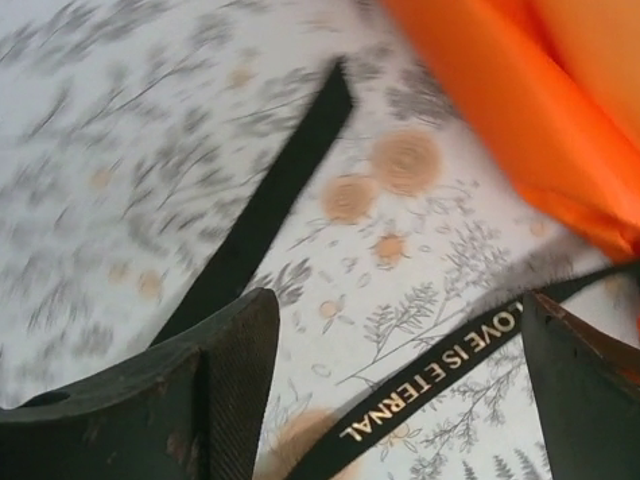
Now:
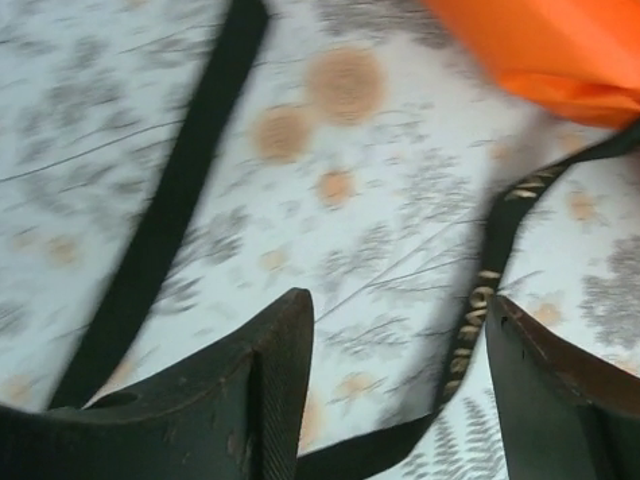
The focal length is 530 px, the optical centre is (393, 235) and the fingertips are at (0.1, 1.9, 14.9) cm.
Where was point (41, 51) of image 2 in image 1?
[158, 118]
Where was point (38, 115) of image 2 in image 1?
[149, 169]
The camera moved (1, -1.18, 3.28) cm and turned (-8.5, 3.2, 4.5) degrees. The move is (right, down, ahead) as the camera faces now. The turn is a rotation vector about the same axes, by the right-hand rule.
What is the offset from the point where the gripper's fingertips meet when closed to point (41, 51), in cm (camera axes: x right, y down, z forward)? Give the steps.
Match in image 1: (158, 118)
Lens distortion: small
With the camera's turn undone = (158, 118) rotated by (8.5, -3.2, -4.5) degrees = (98, 49)
Disparity in x = 98 - 41 = 57 px
Pixels from centre = 98 - 393 = -295 px
Depth = (focal length · move right - pixels from centre · move ahead) / disparity = (530 · 1 - (-295) · 3.28) / 57 = (530 - (-967.6)) / 57 = 1497.6 / 57 = 26.3 cm
Right of the camera ≈ -17.8 cm
Down from the camera ≈ -9.3 cm
Offset = (right, down, depth) - fingertips = (-17.8, -9.3, 26.3) - (0.1, 1.9, 14.9) = (-17.9, -11.2, 11.4) cm
Between the fingers? no
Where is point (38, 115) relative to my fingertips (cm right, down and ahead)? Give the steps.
Match in image 1: (149, 169)
Lens distortion: small
With the camera's turn undone = (149, 169) rotated by (8.5, -3.2, -4.5) degrees = (97, 106)
Disparity in x = 97 - 38 = 59 px
Pixels from centre = 97 - 393 = -296 px
Depth = (focal length · move right - pixels from centre · move ahead) / disparity = (530 · 1 - (-296) · 3.28) / 59 = (530 - (-970.88)) / 59 = 1500.88 / 59 = 25.4 cm
Right of the camera ≈ -17.3 cm
Down from the camera ≈ -5.9 cm
Offset = (right, down, depth) - fingertips = (-17.3, -5.9, 25.4) - (0.1, 1.9, 14.9) = (-17.4, -7.8, 10.5) cm
Between the fingers? no
